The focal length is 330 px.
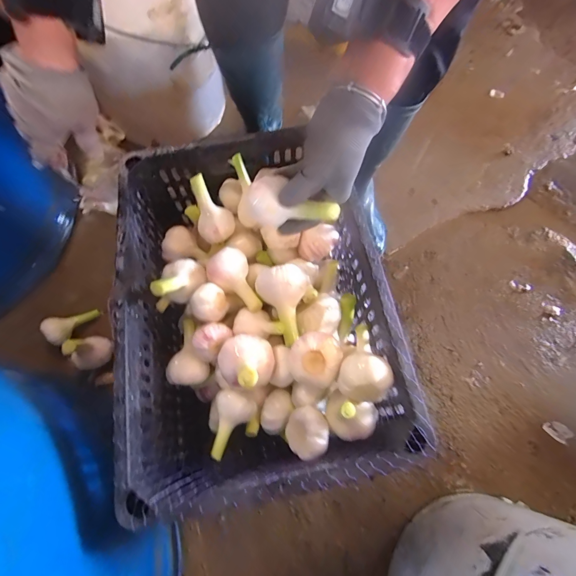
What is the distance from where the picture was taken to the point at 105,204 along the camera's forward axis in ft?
2.166

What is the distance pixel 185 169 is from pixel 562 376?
2.261 ft

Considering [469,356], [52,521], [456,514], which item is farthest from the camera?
[469,356]

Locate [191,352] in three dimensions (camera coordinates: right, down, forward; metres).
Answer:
(-0.125, 0.084, 0.426)

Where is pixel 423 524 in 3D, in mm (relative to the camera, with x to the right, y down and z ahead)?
(183, 320, 446)

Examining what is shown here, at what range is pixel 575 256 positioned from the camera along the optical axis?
643 mm

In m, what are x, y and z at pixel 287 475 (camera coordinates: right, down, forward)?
(0.000, 0.175, 0.307)

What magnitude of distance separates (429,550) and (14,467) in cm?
44.4

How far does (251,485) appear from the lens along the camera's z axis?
1.000 ft

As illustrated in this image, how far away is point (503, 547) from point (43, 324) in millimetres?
695

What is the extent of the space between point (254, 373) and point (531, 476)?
0.472m

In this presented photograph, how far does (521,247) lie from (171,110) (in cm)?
74.0

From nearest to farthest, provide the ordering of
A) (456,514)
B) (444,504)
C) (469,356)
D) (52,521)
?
(52,521)
(456,514)
(444,504)
(469,356)

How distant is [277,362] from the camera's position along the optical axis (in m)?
0.397

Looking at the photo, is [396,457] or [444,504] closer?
[396,457]

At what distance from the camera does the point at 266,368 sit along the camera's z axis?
0.388m

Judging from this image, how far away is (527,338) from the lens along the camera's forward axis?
1.912 ft

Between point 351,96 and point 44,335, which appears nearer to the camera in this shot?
point 351,96

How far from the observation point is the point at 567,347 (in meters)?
0.571

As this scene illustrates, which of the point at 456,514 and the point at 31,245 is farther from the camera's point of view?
the point at 31,245

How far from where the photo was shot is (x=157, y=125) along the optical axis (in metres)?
0.673

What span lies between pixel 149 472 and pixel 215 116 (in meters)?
0.714

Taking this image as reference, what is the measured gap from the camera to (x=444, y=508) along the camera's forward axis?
0.454 m
